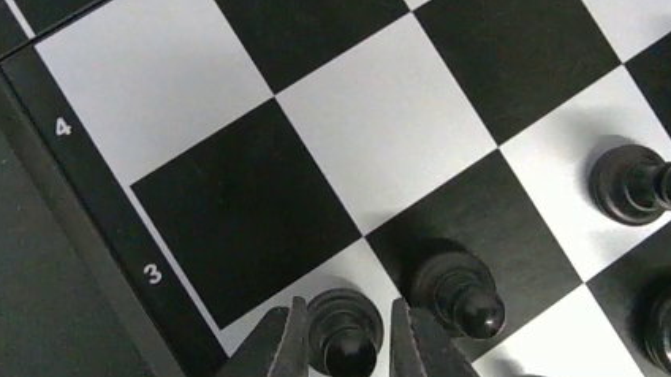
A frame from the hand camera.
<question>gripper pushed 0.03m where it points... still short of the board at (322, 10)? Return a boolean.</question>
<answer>true</answer>
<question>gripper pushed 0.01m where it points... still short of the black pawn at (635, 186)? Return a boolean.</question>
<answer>true</answer>
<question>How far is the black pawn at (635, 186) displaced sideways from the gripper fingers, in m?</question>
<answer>0.052 right</answer>
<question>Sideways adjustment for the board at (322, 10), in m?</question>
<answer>0.006 left</answer>
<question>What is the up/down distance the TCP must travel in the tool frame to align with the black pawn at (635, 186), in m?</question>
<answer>0.013 up</answer>
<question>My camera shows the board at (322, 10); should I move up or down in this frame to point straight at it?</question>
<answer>up</answer>
